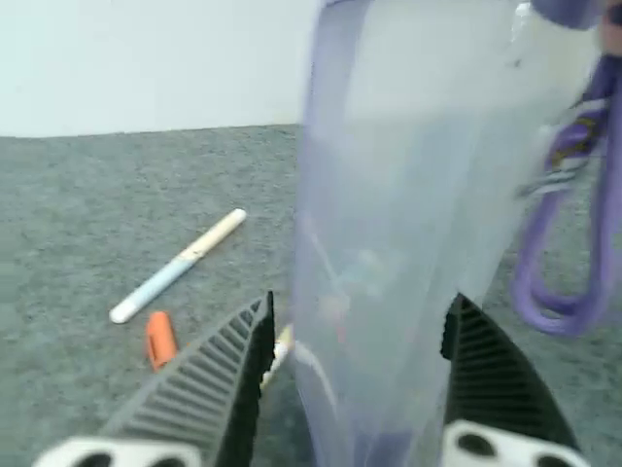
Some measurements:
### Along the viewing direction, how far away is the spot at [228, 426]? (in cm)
About 8.2 centimeters from the camera.

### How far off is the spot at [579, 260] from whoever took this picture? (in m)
0.406 meters from the camera.

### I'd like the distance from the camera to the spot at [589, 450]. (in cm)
27.0 centimeters or so.

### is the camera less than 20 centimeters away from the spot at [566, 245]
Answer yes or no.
No.

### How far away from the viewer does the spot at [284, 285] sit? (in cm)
Around 33.7 centimeters.

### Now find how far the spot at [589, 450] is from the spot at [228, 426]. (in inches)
It comes to 11.2 inches.

